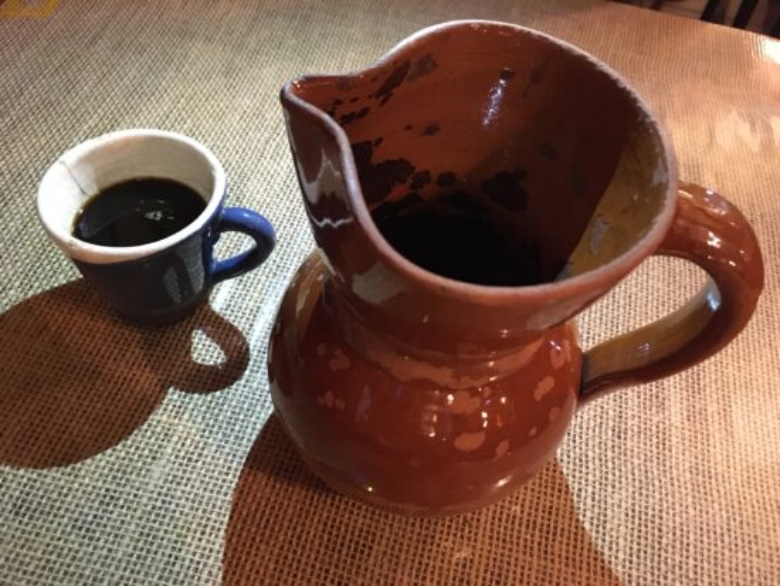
Depth reading at the blue ceramic mug (mm)? A rough figure will do. Say it as you would aloud.
four hundred thirty-six millimetres
Which of the point at x=177, y=213 or the point at x=488, y=44 is the shorter distance from the camera?
the point at x=488, y=44
Tell me the distance from the camera to the point at x=587, y=190. In mm, please. A rough figure will do. Say it as you would aloud.
three hundred ninety-three millimetres
